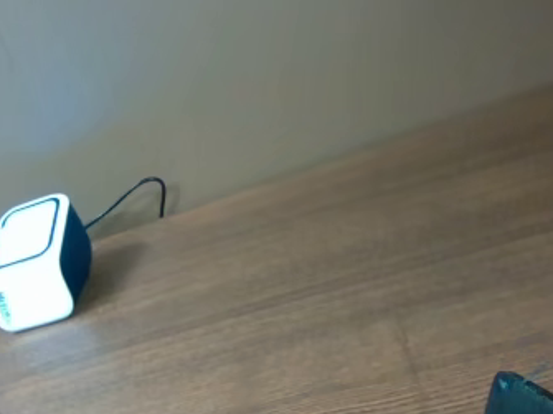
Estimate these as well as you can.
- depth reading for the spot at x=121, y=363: 42.1 cm.
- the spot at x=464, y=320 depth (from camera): 35.2 cm.
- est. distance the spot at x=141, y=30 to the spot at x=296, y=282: 31.6 cm.
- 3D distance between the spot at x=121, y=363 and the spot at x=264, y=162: 29.8 cm.
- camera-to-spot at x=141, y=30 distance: 55.4 cm.
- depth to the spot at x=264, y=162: 63.3 cm.
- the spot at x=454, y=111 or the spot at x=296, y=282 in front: The spot at x=296, y=282.
